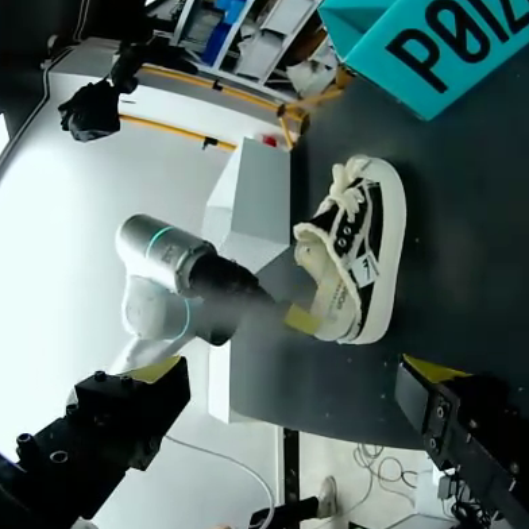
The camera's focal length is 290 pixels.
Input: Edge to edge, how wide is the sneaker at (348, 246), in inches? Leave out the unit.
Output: 5.3
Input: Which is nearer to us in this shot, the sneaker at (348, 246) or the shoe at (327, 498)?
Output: sneaker
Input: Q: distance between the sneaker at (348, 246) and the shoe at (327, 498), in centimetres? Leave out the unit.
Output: 163.4
